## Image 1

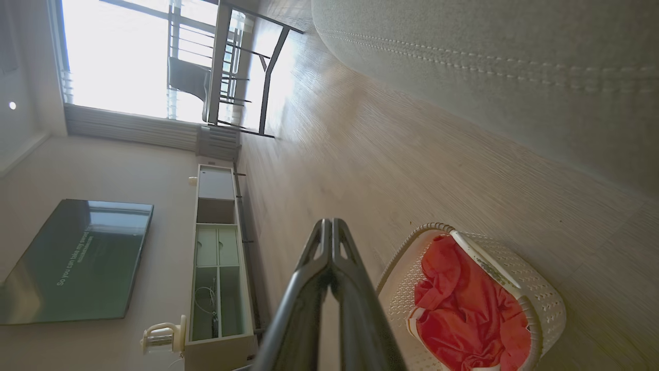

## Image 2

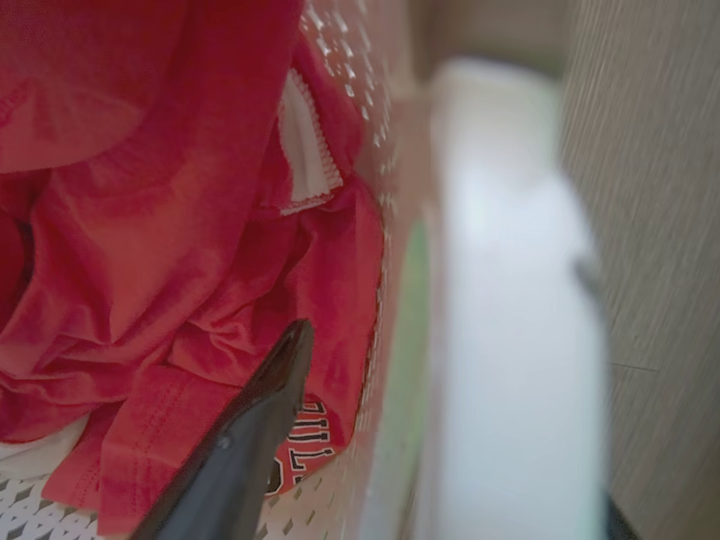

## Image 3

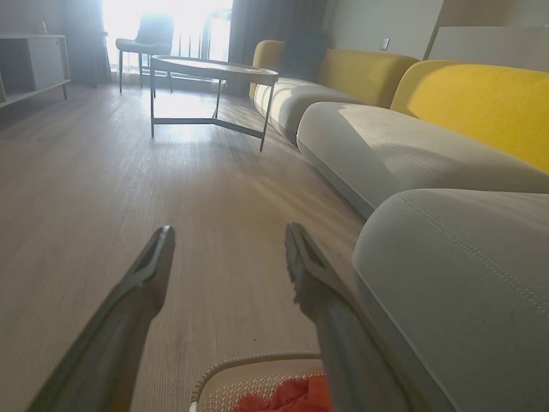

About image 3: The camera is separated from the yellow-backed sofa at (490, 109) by 1.4 m.
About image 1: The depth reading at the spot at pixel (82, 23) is 2.7 m.
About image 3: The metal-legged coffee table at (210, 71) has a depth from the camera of 1.4 m.
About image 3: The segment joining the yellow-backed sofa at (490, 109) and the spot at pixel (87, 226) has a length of 1.7 m.
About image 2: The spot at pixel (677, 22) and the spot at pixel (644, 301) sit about 0.1 m from each other.
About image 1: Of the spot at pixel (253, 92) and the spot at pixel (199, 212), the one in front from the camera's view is the spot at pixel (199, 212).
